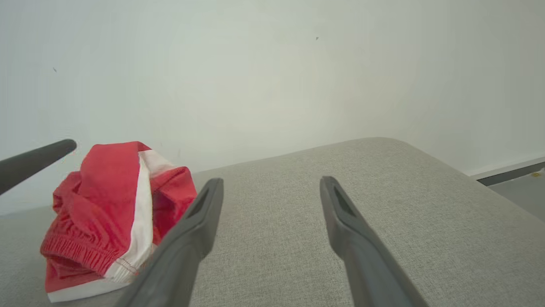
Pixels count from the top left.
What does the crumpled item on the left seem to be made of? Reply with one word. Fabric
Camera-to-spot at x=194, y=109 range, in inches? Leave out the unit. 23.5
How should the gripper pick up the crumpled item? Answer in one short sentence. Pinch a loose fold gently and lift it slowly so it doesn't snag.
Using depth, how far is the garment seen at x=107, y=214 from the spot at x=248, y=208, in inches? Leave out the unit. 6.2
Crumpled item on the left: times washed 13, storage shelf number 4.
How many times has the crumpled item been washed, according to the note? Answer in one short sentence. It has been washed 13 times.
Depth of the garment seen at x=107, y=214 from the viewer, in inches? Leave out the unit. 8.6
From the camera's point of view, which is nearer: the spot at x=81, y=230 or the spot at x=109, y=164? spot at x=81, y=230
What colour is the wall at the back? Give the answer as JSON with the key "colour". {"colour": "white"}
